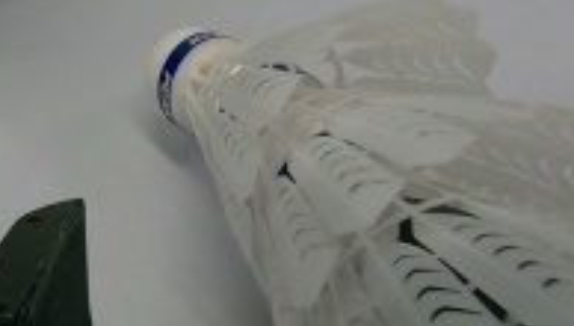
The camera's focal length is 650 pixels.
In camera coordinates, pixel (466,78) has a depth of eighteen centimetres.
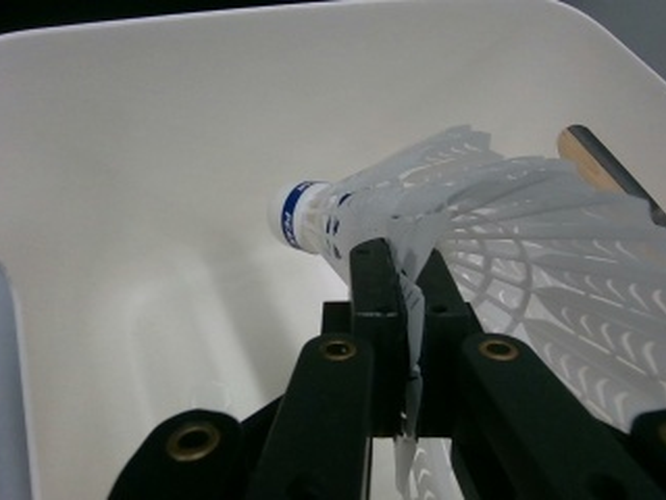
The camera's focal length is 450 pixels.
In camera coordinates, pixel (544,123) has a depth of twenty-four centimetres.
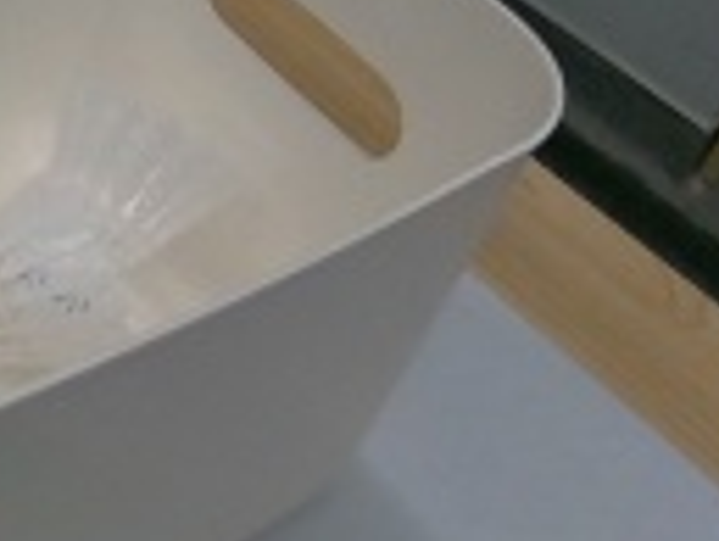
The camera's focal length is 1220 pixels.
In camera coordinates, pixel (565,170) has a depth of one hundred fifty-three centimetres.
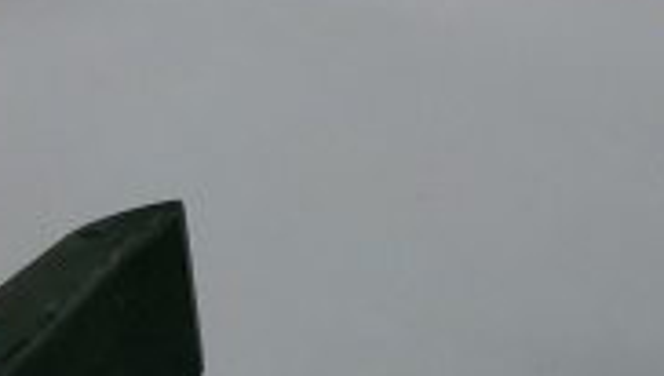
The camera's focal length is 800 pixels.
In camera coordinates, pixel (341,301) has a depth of twenty-two centimetres.
